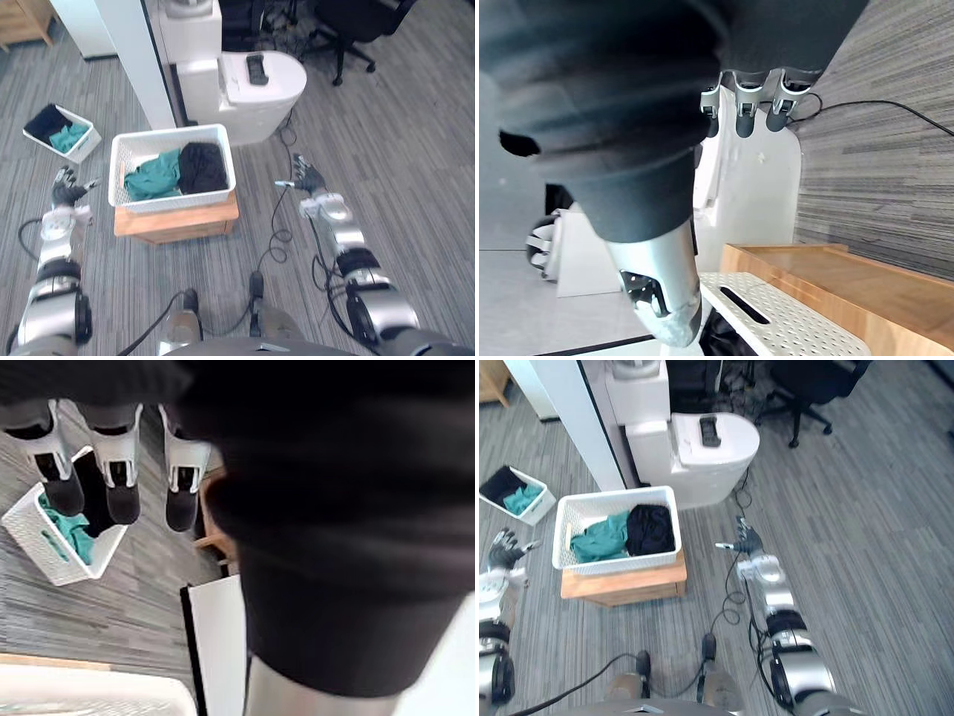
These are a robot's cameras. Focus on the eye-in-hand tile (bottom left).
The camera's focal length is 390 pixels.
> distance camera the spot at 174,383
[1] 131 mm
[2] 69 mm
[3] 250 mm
2
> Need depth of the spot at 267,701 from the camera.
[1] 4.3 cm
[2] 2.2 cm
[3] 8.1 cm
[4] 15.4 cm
3
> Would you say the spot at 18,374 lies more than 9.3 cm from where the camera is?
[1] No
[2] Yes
1
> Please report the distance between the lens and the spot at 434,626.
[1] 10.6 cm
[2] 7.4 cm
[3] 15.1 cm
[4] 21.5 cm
2
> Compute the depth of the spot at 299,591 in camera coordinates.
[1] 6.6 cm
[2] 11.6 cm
1
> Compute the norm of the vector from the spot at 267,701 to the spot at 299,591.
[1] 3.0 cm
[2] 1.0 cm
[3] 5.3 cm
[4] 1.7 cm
1
